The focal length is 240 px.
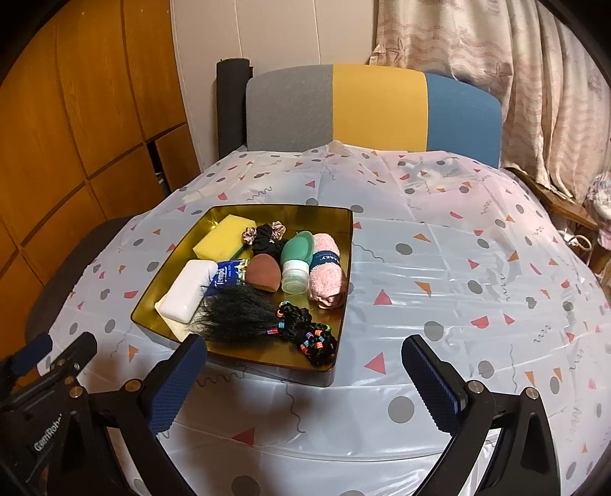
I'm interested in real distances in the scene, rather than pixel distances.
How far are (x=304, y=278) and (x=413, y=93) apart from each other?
87.6 cm

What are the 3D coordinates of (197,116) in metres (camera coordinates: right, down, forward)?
(-0.640, -0.906, 1.098)

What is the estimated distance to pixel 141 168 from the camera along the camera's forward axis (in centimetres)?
86.3

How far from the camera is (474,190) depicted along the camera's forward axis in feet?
1.65

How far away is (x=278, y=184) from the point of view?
566 millimetres

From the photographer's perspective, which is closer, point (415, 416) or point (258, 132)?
point (415, 416)

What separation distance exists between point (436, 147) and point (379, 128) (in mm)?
246

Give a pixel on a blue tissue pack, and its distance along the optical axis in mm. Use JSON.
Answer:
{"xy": [227, 275], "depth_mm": 318}

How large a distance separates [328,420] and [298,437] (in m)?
0.04

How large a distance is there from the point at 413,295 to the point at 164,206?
670 mm

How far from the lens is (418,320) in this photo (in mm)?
282

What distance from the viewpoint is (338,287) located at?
287mm

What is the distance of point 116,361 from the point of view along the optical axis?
258 millimetres

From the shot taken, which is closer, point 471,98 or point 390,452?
point 390,452

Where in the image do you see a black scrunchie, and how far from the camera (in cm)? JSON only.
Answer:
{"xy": [265, 239], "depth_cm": 33.6}

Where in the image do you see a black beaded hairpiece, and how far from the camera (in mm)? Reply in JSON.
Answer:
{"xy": [267, 322], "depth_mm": 263}

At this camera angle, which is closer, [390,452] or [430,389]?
[430,389]

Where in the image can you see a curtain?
[535, 76]

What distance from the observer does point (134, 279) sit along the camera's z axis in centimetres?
38.3

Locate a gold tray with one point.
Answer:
[346,244]

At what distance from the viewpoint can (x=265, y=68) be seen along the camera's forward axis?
838mm

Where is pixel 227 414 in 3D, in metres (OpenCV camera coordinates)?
(-0.084, 0.164, 0.213)

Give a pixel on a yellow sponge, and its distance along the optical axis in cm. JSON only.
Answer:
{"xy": [223, 240], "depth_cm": 37.6}
